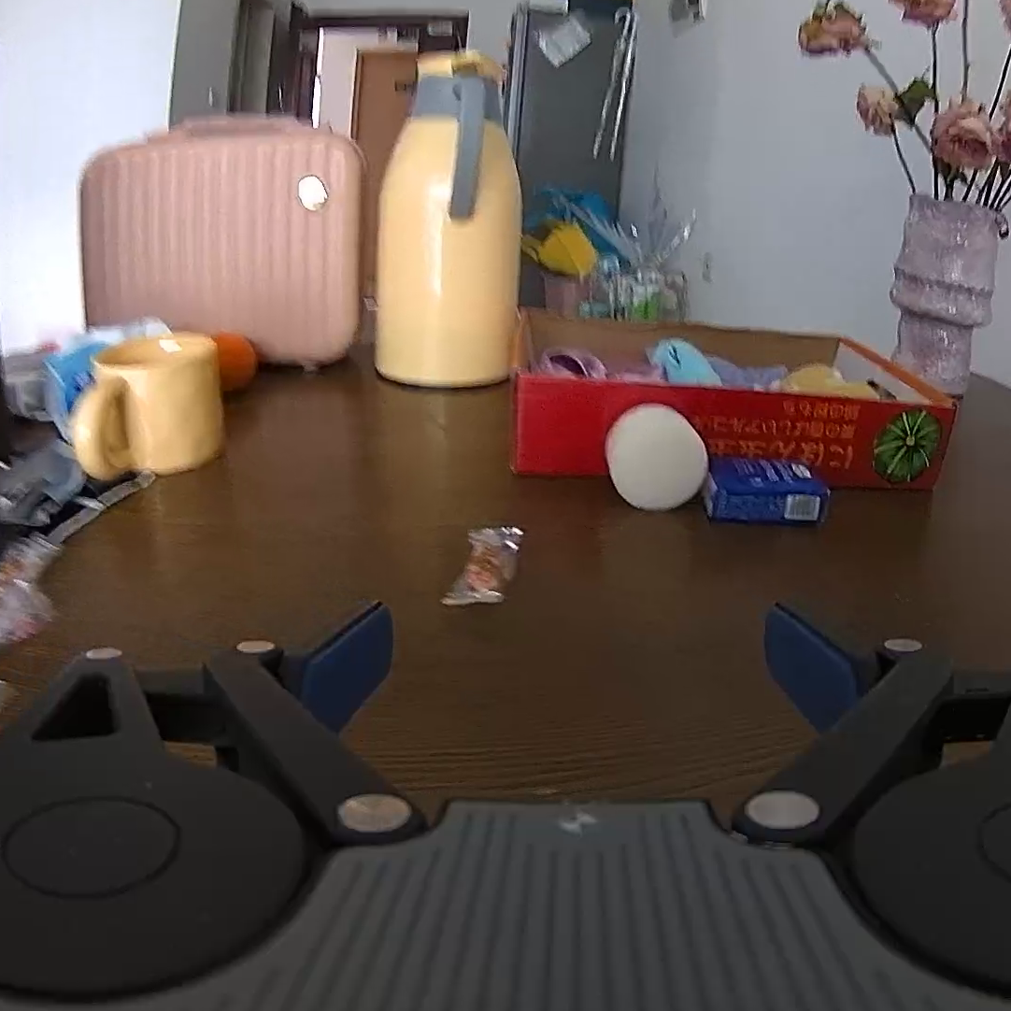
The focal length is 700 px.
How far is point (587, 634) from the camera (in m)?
0.31
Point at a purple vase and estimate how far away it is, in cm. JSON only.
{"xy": [946, 261], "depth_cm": 73.8}
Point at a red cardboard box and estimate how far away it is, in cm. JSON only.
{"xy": [853, 442], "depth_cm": 47.7}
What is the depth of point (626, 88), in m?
3.01
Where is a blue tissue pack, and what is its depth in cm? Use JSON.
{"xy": [744, 489], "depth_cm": 42.4}
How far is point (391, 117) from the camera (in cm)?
463.3
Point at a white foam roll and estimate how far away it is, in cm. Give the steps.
Location: (656, 450)
Opposite edges: (656, 405), (656, 509)
Size in pixels = 509 - 405 = 104 px
True size: about 6.5 cm
Depth = focal length * true size / size in pixels = 700 * 6.5 / 104 = 43.8 cm
